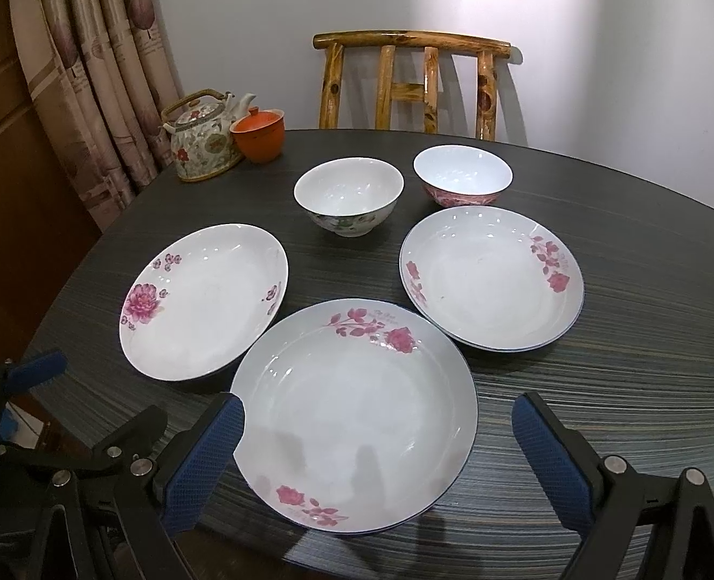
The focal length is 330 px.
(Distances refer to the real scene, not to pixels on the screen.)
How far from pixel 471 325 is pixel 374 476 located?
145mm

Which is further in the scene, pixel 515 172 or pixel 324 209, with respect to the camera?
pixel 515 172

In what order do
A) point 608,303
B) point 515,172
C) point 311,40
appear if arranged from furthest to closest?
point 311,40 → point 515,172 → point 608,303

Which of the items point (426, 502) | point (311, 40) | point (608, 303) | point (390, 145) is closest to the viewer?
point (426, 502)

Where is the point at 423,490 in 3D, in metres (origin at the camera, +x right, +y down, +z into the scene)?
(0.040, 0.124, 0.176)

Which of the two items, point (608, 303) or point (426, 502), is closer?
point (426, 502)

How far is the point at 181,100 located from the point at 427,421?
65.7 centimetres

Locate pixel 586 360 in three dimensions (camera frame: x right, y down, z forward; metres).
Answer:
(0.200, 0.061, 0.236)

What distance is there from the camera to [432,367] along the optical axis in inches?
9.32

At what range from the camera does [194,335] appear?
11.44 inches

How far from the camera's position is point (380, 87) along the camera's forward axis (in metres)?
0.60

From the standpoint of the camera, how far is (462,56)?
548 mm

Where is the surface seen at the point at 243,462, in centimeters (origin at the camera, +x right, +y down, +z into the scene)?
(-7.7, 11.3, 19.0)

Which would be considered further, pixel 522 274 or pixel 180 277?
pixel 180 277

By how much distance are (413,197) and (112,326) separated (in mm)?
401

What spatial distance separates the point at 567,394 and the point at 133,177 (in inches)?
42.06

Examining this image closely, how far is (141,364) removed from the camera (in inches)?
9.67

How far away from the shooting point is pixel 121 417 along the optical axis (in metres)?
0.24

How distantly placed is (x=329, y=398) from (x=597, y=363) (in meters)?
0.23

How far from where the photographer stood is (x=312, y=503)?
183 millimetres

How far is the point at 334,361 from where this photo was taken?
0.846 feet

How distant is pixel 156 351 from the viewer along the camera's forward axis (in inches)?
10.82

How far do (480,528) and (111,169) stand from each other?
103.5cm
